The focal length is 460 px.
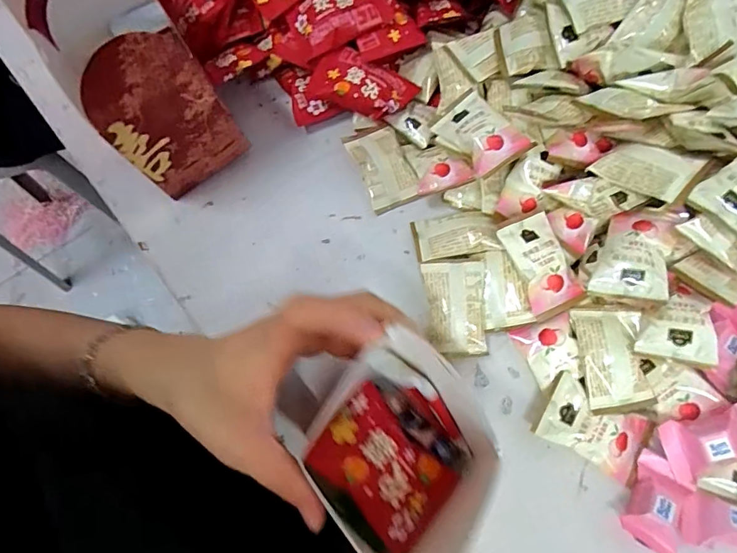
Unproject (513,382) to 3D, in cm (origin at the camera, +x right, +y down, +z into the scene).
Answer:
(9.8, 7.1, 30.6)

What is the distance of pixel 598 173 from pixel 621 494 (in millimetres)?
207

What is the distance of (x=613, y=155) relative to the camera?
0.304 m

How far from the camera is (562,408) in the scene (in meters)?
0.284

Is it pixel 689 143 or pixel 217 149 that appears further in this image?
pixel 217 149

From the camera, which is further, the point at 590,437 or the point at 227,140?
the point at 227,140

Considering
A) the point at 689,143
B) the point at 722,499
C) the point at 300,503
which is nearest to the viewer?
the point at 300,503

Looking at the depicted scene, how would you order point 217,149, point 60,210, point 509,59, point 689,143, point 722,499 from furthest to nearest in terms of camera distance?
point 60,210
point 217,149
point 509,59
point 689,143
point 722,499

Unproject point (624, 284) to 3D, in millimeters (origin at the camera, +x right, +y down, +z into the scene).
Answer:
(158, 5, 275)

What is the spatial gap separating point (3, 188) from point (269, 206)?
125.3 centimetres

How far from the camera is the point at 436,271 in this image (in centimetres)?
32.3

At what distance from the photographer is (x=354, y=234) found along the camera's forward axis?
0.356 meters

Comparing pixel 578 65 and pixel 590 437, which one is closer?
pixel 590 437

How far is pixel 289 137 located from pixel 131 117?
4.99 inches

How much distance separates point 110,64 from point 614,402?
1.171 ft

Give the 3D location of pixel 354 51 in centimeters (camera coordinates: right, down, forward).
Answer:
(-1.1, -18.4, 38.0)

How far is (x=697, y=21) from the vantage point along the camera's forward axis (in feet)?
0.934

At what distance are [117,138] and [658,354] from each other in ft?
1.189

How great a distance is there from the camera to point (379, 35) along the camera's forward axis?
37.2 cm

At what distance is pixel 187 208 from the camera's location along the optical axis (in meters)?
0.375

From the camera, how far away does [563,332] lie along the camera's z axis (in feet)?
0.968

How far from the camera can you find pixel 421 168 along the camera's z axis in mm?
362

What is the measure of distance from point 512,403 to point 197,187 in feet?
0.945
